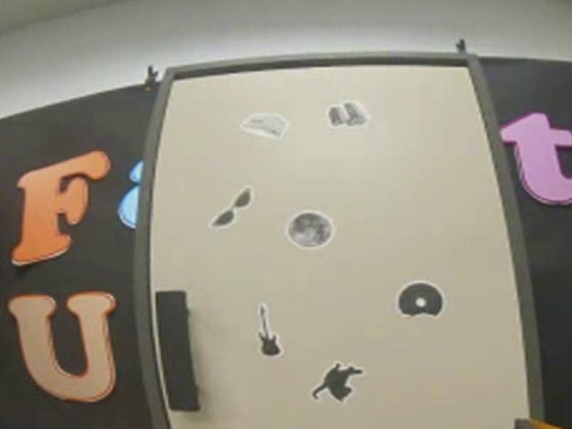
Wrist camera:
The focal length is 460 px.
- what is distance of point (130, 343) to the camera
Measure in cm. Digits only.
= 102.7
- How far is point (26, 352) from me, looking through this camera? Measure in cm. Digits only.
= 106.2
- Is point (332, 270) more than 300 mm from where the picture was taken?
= yes
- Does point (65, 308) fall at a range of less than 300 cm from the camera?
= yes
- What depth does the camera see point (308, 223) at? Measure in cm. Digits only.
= 48.7
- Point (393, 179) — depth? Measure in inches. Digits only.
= 19.4
